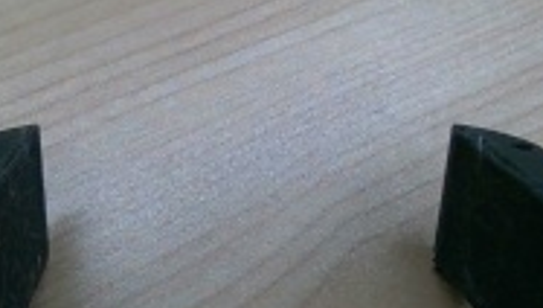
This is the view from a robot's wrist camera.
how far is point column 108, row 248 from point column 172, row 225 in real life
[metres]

0.012m

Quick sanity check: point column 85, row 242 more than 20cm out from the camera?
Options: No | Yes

No

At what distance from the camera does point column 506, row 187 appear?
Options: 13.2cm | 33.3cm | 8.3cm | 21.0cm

8.3cm

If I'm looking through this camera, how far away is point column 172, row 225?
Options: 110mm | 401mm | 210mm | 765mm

110mm

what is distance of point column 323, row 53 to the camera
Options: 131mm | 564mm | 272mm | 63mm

131mm

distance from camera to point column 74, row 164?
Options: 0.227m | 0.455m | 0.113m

0.113m

